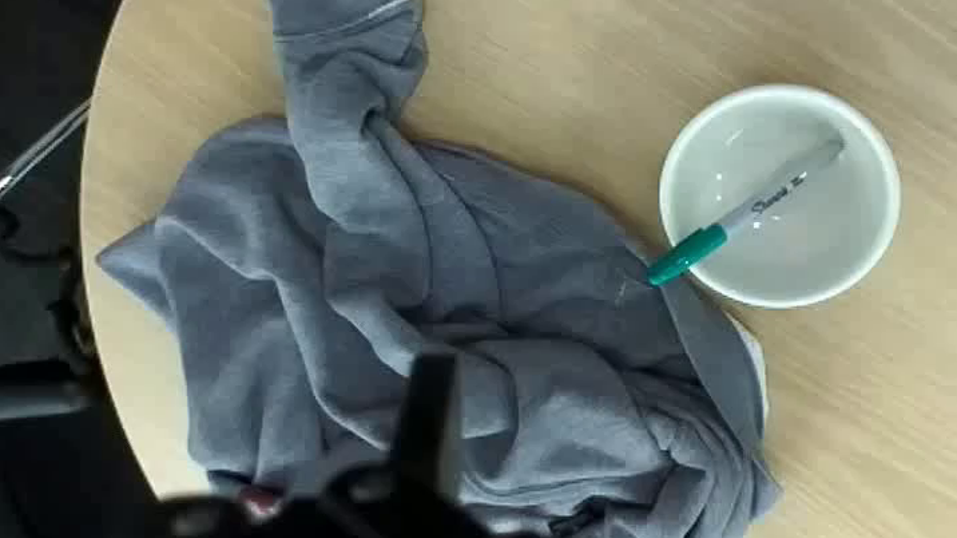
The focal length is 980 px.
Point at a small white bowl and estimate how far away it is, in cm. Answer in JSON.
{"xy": [781, 266], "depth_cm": 59.5}
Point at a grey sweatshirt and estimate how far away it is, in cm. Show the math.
Location: (348, 249)
Opposite edges: (250, 483), (574, 192)
Apparent span = √((574 − 250)² + (483 − 192)²) = 435 px
Physical span ≈ 30.6 cm
Depth = focal length × physical span / apparent span = 980 × 30.6 / 435 = 68.9 cm
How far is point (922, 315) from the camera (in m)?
0.62
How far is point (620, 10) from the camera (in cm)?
59.1
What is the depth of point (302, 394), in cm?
66.6
